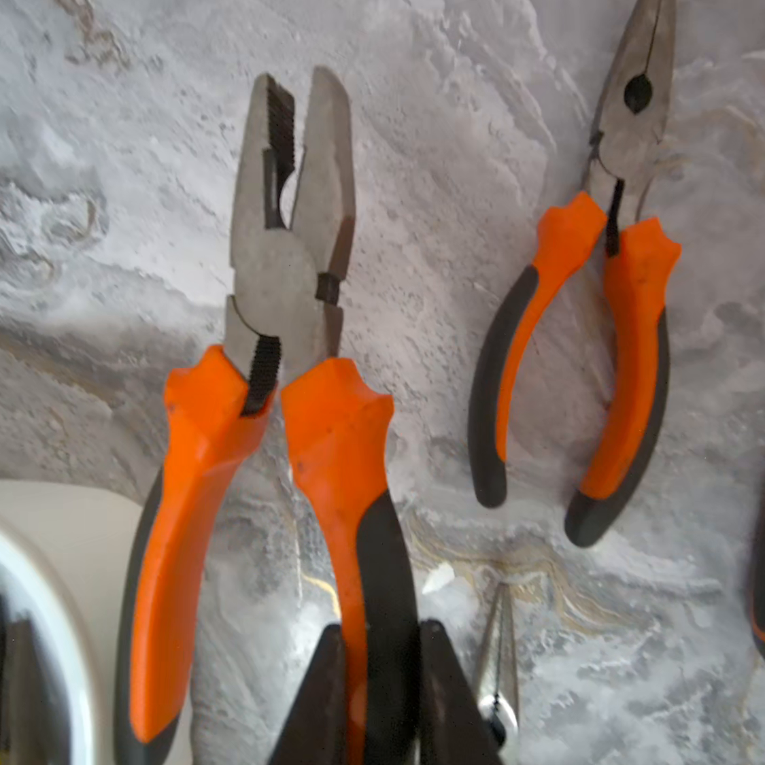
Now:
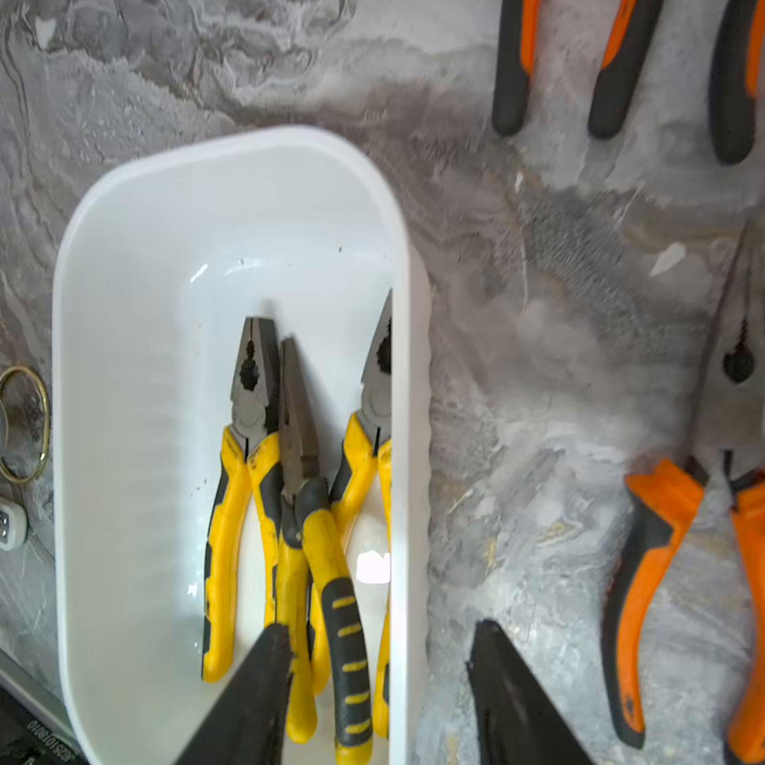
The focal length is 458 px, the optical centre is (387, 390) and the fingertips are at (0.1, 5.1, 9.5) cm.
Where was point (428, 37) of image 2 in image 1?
[193, 284]
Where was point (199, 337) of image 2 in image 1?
out of view
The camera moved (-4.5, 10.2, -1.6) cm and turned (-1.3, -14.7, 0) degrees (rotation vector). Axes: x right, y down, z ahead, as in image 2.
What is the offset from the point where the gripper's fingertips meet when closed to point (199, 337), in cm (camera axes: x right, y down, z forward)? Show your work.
Match in image 1: out of view, so can't triangulate
Depth by eye: about 25.4 cm
Right of the camera: about -10.4 cm
Down from the camera: about -2.7 cm
Offset = (right, down, depth) - fingertips = (-10.4, -2.7, 25.4) - (0.1, 5.1, 9.5) = (-10.5, -7.8, 15.9) cm
Would the fingertips close on that exact spot? no
